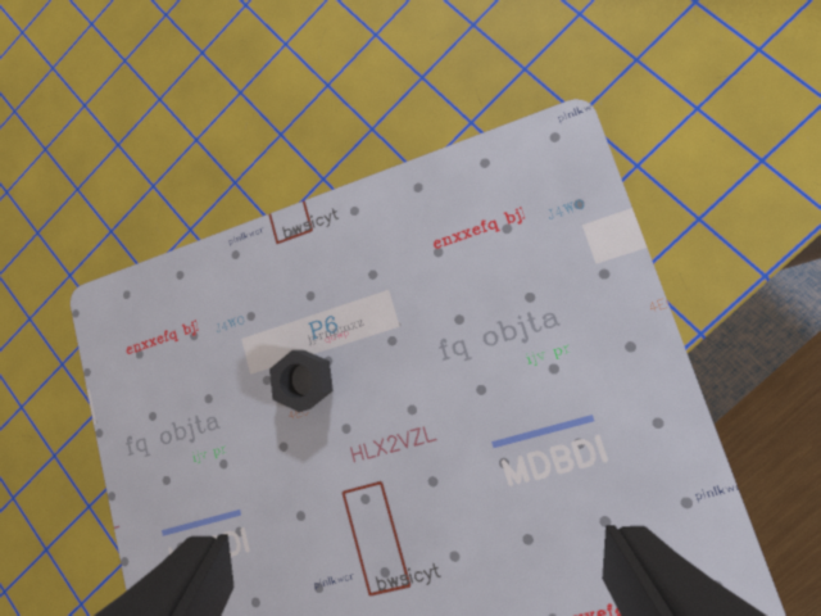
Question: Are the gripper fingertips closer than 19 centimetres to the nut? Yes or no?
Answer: no

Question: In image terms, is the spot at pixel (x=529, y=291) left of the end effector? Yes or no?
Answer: no

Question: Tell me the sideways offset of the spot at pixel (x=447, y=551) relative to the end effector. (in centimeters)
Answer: It's 2.4 centimetres to the right.

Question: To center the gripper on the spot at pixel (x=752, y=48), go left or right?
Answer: Right, no doubt.

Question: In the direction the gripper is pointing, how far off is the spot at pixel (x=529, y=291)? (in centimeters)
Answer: 24.1 centimetres ahead.

